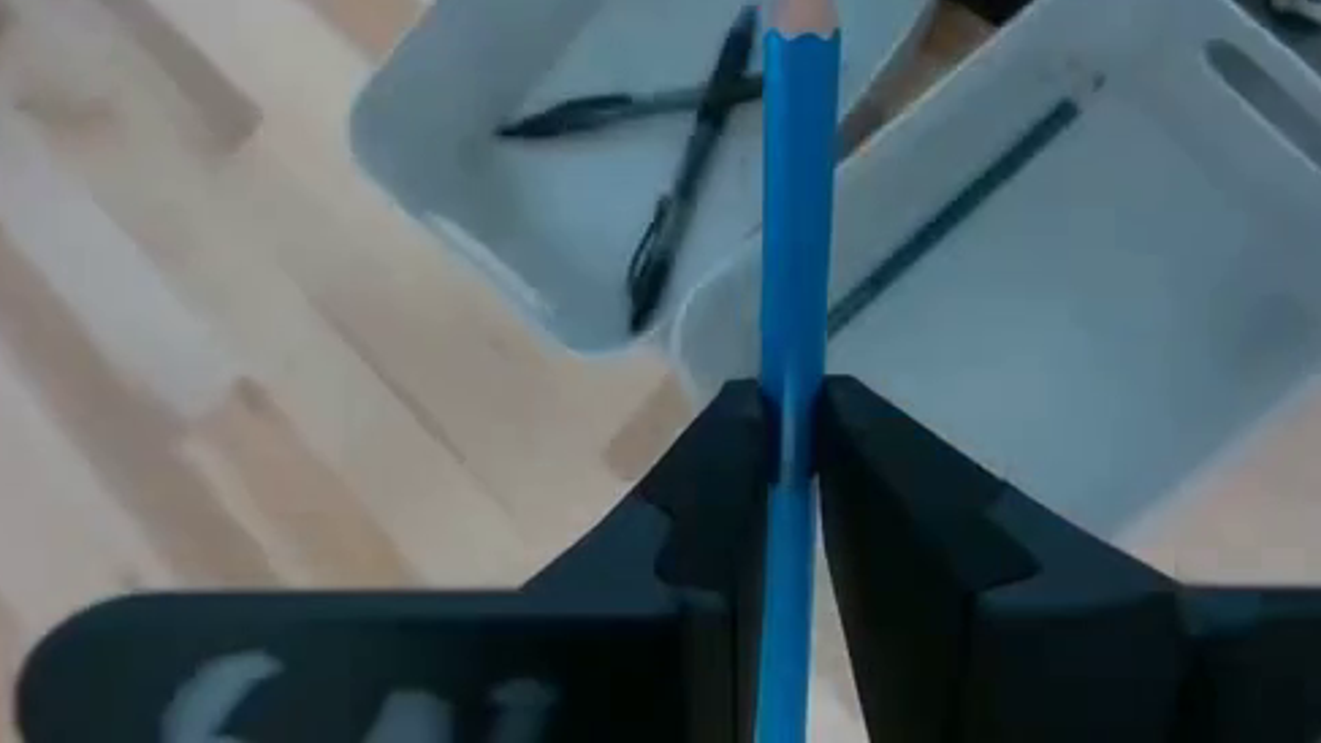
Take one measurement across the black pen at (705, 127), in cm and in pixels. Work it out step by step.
Actual span ≈ 13.9 cm
Edges: (629, 322), (753, 6)
Apparent span = √((753 - 629)² + (322 - 6)²) = 339 px
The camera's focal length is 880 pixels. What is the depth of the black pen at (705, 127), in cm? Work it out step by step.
Distance = focal length · actual span / apparent span = 880 · 13.9 / 339 = 36.1 cm
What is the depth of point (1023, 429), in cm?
31.8
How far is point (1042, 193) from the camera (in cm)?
33.1
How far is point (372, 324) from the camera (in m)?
0.375
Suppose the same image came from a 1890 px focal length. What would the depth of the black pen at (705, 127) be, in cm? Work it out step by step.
Distance = focal length · actual span / apparent span = 1890 · 13.9 / 339 = 77.5 cm
